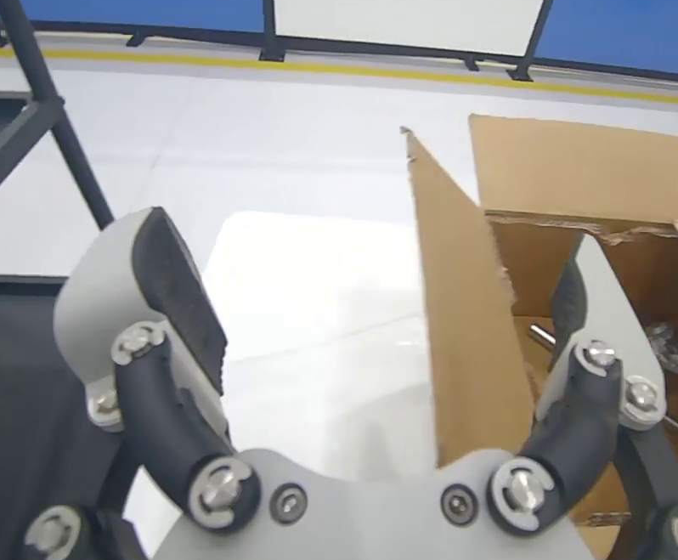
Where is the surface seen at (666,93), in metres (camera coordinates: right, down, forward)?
(2.073, -1.157, 2.205)

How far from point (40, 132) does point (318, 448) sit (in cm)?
44.0

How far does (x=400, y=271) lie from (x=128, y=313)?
44.1 centimetres

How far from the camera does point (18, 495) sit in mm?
547

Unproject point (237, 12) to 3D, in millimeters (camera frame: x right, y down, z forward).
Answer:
(-522, -1341, 1892)

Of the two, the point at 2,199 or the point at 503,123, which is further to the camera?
the point at 2,199

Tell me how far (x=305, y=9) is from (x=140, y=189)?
1.26 m

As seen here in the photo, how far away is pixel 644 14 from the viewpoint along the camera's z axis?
188.0 cm

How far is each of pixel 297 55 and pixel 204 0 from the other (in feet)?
1.76

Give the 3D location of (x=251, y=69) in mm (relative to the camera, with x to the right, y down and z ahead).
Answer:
(-460, -1095, 2011)

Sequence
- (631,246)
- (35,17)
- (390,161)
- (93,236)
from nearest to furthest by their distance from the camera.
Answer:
(631,246) → (93,236) → (390,161) → (35,17)

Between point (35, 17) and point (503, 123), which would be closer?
point (503, 123)

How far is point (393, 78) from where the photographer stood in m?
2.05

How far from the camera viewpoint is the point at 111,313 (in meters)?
0.08

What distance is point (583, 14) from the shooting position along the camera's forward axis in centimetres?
190.0

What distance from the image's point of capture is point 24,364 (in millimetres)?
644

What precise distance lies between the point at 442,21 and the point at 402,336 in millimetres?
2137

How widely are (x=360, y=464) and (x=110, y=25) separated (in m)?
2.42

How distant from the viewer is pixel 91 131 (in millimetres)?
1623

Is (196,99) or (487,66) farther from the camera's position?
(487,66)

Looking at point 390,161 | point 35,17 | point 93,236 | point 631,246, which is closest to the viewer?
point 631,246

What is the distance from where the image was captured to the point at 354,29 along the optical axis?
1986mm

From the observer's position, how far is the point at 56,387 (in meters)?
0.63
